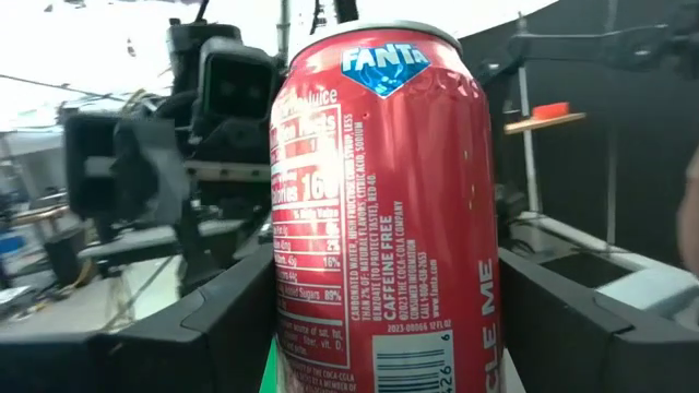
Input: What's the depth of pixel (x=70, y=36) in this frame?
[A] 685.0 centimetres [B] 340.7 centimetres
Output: B
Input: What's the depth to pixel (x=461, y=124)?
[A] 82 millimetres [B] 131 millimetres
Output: A
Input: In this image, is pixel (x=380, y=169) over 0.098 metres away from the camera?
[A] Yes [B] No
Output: B
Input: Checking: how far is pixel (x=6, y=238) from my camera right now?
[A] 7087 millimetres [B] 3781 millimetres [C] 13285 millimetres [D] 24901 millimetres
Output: B
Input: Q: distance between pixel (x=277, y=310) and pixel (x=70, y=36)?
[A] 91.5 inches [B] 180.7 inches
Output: B
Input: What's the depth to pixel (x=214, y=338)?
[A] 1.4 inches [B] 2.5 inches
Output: B
